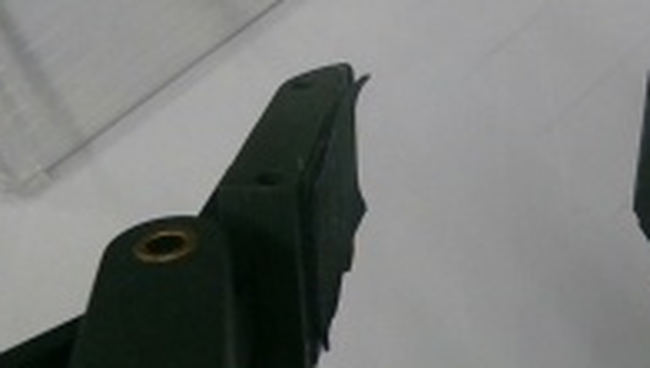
Question: pixel column 356, row 48 or pixel column 548, row 174 nearer to camera
Answer in a sentence.
Answer: The closer one is pixel column 548, row 174.

Question: Compared with pixel column 273, row 273, is pixel column 18, row 117 closer to the camera? (yes/no)
Answer: No.

Question: Roughly how far is pixel column 18, row 117 from pixel column 4, row 134 in the actual scene? Report lengths in centimetres. Tell me briefly.
Answer: About 0.7cm, straight-line.

Question: Report the depth value at pixel column 230, row 48. Report lengths in centimetres. Answer in a sentence.
Answer: The depth is 24.1cm.

